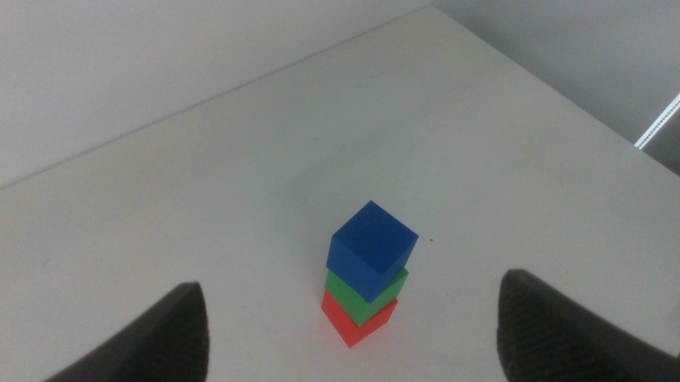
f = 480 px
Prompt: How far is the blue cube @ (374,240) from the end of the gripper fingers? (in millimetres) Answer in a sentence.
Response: The straight-line distance between the gripper tips and the blue cube @ (374,240) is 250 millimetres.

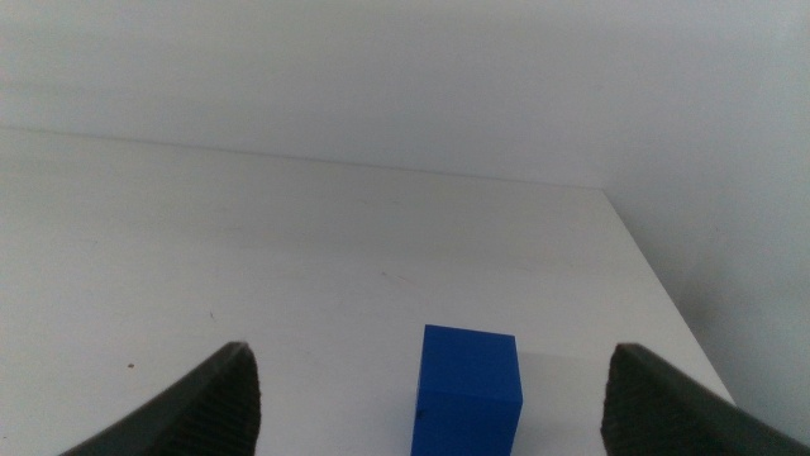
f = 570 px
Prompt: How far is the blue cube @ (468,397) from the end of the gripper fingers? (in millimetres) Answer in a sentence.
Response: The straight-line distance between the gripper tips and the blue cube @ (468,397) is 152 millimetres.

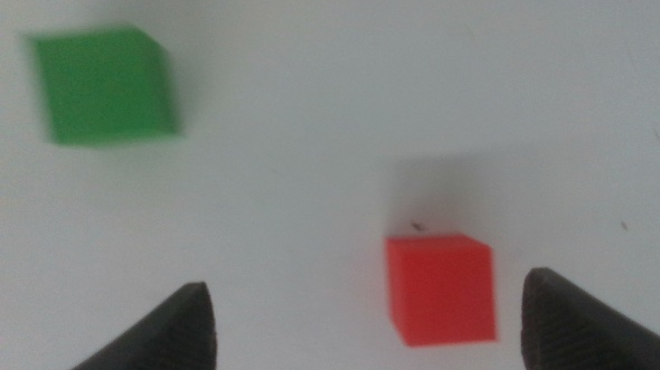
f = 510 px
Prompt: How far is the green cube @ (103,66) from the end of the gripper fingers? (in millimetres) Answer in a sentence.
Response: The straight-line distance between the gripper tips and the green cube @ (103,66) is 185 millimetres.

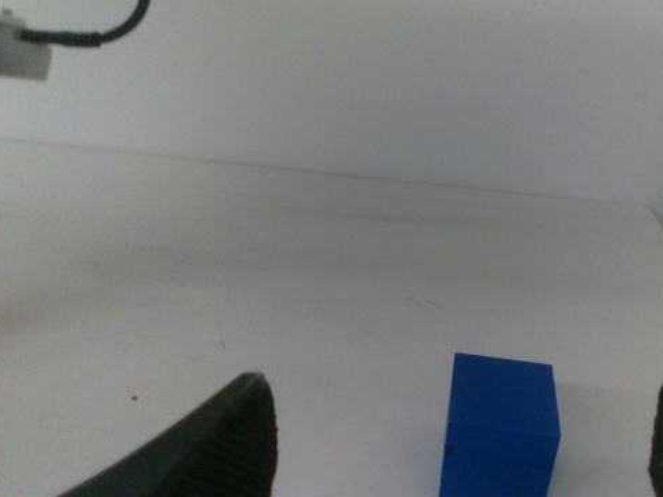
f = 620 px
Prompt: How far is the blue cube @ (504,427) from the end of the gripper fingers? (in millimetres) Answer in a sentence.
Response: The straight-line distance between the gripper tips and the blue cube @ (504,427) is 152 millimetres.

